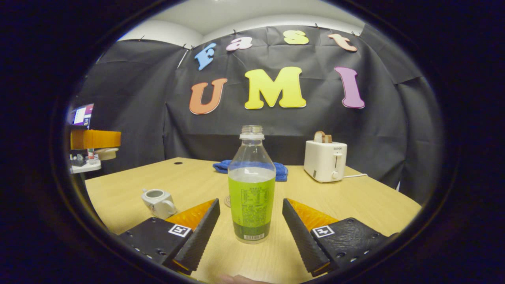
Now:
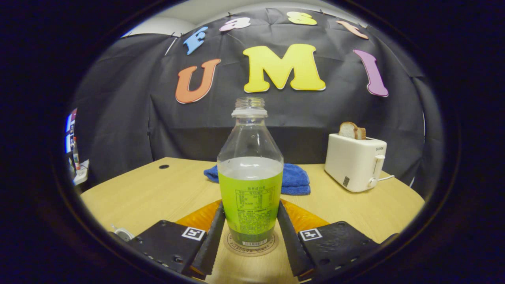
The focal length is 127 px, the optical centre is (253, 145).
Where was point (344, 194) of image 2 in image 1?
[313, 183]
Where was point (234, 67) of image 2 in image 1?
[238, 87]
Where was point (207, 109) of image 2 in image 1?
[216, 120]
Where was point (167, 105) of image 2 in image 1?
[182, 114]
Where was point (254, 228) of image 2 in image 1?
moved
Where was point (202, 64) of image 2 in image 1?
[212, 82]
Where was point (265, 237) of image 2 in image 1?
moved
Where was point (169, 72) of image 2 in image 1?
[183, 84]
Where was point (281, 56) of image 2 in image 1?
[273, 79]
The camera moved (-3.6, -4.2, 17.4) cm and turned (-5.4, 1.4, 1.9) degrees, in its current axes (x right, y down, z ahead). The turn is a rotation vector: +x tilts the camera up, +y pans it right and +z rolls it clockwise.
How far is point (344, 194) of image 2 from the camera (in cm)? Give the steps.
Same point in image 1: (313, 183)
Lens distortion: too large to triangulate
Estimated depth ~ 24.6 cm
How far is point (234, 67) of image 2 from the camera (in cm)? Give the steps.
Same point in image 1: (238, 87)
Lens distortion: too large to triangulate
Estimated depth ~ 52.1 cm
